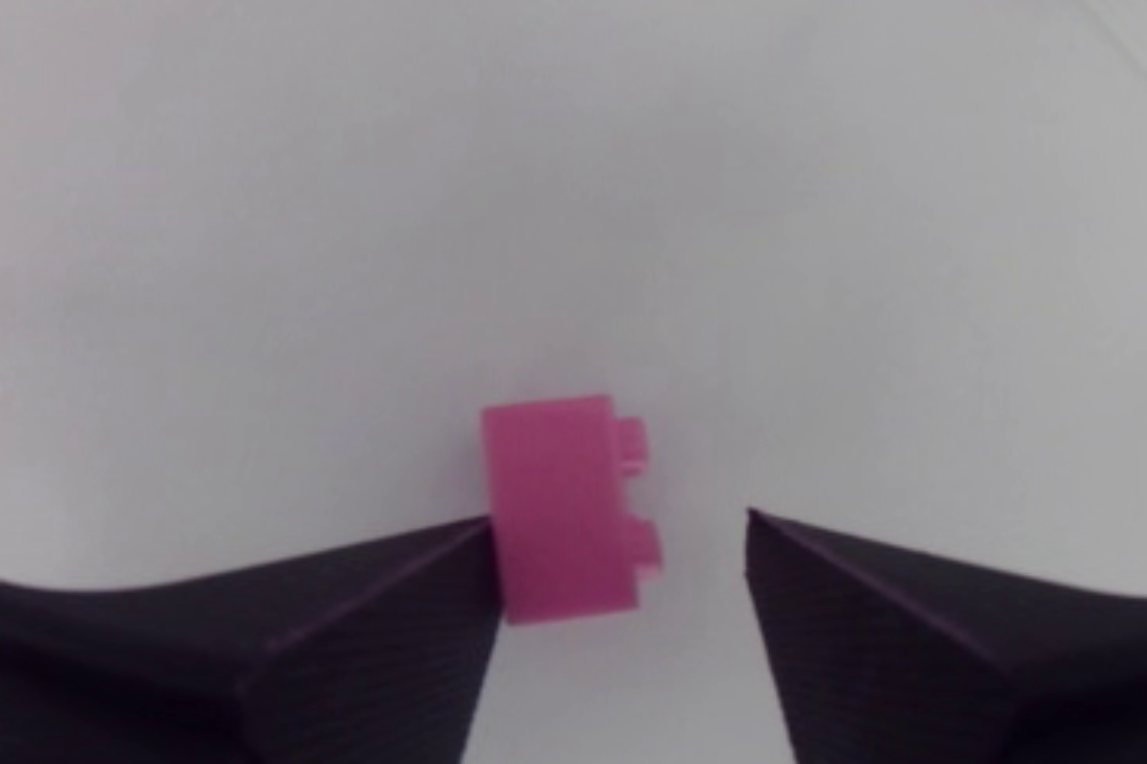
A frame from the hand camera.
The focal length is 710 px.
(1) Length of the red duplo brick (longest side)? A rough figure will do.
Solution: 36 mm
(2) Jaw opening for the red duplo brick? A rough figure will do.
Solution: 22 mm
